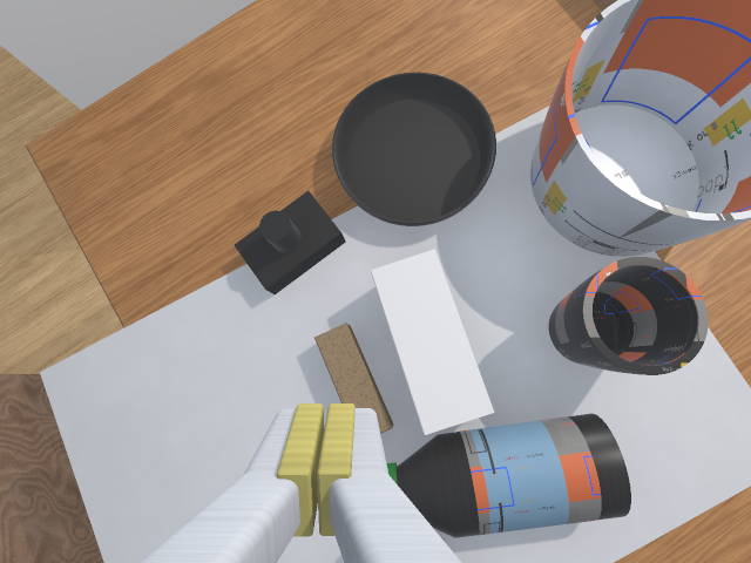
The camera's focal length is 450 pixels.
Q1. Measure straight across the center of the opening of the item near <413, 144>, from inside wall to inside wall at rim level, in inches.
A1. 4

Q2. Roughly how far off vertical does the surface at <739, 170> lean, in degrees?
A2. 5

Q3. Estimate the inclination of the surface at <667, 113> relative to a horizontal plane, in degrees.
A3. 83

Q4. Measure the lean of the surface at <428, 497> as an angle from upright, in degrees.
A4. 61

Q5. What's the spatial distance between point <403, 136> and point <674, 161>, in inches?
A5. 7

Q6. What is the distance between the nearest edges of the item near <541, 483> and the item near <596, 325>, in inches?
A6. 1

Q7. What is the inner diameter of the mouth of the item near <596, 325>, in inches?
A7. 2

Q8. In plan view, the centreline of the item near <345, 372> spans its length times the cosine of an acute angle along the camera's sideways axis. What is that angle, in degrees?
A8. 66

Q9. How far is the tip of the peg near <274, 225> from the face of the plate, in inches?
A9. 1

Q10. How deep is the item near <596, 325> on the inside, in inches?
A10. 3

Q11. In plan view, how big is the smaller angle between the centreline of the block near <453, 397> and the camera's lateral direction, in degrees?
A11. 72

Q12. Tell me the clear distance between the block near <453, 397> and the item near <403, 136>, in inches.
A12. 1

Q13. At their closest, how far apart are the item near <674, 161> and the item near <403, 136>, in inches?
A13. 1

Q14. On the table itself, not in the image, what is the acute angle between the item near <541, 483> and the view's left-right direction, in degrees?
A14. 8

